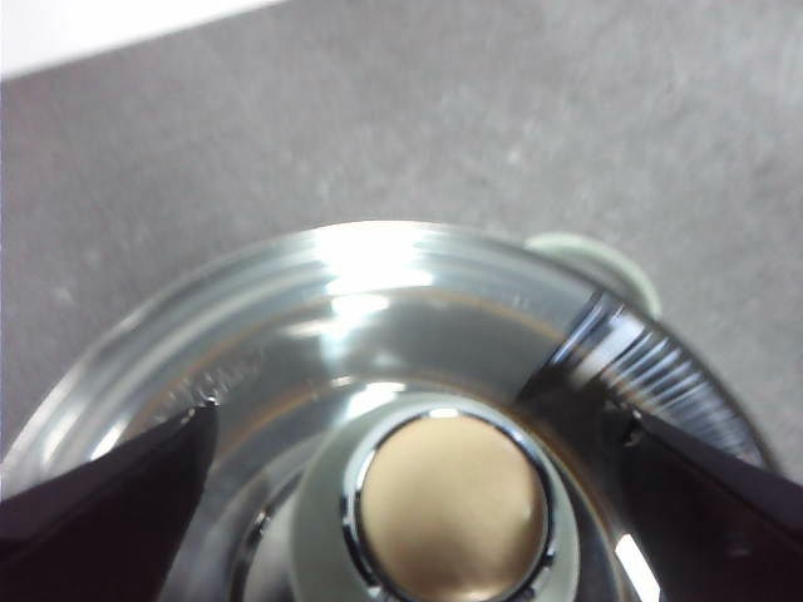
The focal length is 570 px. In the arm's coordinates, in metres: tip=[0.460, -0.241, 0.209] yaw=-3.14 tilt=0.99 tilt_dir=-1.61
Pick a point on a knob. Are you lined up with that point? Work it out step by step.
Knob: pixel (451, 502)
Where the gripper would land if lowered vertically: (410, 416)
Gap right in the image ≈ 0.008 m
Gap up in the image ≈ -0.020 m
Image right, in the arm's axes = (cos(yaw), sin(yaw)) = (cos(-3.14), sin(-3.14)) = (-1.000, -0.002)
Image up, in the arm's axes = (-sin(yaw), cos(yaw)) = (0.002, -1.000)
Move = gap right × image right + gap up × image up = 0.008 × (-1.000, -0.002) + (-0.020) × (0.002, -1.000) = (-0.008, 0.020) m
Goal = tip + move = (0.460, -0.241) + (-0.008, 0.020) = (0.452, -0.221) m
Length of the move = √((-0.008)² + 0.020²) = 0.022 m
Lined up (within 0.02 m)? 0.022 ≥ 0.02, so no
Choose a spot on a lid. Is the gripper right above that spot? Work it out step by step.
Lid: pixel (377, 289)
Where the gripper would land if lowered vertically: (410, 416)
Gap right in the image ≈ -0.010 m
Gap up in the image ≈ 0.079 m
Image right, in the arm's axes = (cos(yaw), sin(yaw)) = (cos(-3.14), sin(-3.14)) = (-1.000, -0.002)
Image up, in the arm's axes = (-sin(yaw), cos(yaw)) = (0.002, -1.000)
Move = gap right × image right + gap up × image up = -0.010 × (-1.000, -0.002) + 0.079 × (0.002, -1.000) = (0.010, -0.079) m
Goal = tip + move = (0.460, -0.241) + (0.010, -0.079) = (0.470, -0.320) m
Length of the move = √(0.010² + (-0.079)²) = 0.080 m
Lined up (within 0.02 m)? 0.080 ≥ 0.02, so no
